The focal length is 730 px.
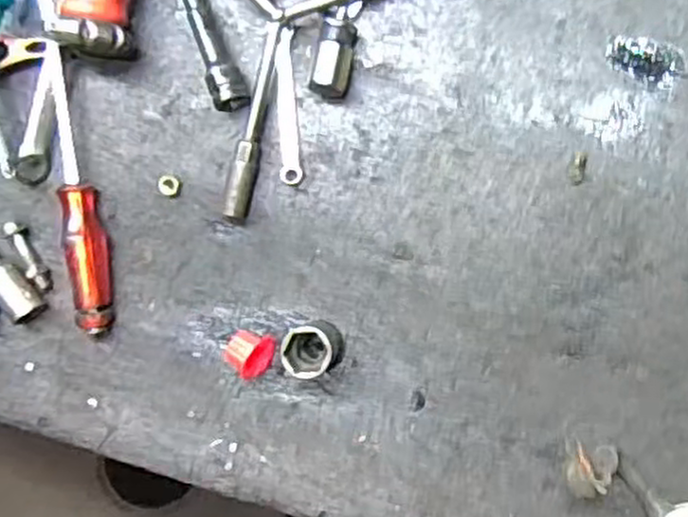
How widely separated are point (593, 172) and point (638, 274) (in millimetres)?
73

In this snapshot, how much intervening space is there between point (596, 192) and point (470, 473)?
200 millimetres

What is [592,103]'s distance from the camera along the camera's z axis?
1.495ft

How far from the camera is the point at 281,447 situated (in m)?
0.507

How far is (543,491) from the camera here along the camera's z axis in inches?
18.65

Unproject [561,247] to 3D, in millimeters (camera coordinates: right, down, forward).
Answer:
(144, -8, 462)

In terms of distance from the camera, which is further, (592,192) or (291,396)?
(291,396)

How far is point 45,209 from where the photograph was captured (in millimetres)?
535

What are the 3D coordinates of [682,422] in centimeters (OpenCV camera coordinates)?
(22.0, 10.6, 45.3)

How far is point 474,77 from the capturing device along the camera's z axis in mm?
472

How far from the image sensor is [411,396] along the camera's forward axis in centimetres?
49.4

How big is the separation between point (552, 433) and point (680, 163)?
0.644ft

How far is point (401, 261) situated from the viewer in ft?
1.595

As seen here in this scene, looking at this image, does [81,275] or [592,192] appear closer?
[592,192]

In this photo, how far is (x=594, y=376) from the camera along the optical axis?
46.5 cm

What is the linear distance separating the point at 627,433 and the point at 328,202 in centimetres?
24.7

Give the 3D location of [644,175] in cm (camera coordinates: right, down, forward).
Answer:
(19.9, -5.4, 45.0)

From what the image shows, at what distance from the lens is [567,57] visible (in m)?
0.460

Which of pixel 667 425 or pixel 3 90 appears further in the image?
pixel 3 90

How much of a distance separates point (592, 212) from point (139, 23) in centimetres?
33.2

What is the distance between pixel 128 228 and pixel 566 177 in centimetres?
29.4
